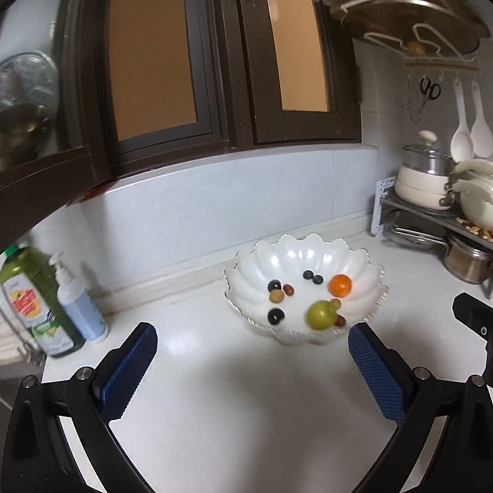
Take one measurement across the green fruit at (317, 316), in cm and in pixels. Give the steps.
True size: about 4.8 cm
Opposite edges: (306, 322), (334, 309)
Size in pixels = sqrt((334 - 306)^2 + (322 - 309)^2) = 31 px
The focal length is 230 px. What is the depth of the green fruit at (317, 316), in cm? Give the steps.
Depth = focal length * true size / size in pixels = 230 * 4.8 / 31 = 35.6 cm
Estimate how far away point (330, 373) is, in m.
0.292
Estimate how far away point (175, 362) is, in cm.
33.2
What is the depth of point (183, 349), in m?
0.354
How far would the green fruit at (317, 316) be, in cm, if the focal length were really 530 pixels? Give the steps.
Depth = focal length * true size / size in pixels = 530 * 4.8 / 31 = 82.1 cm
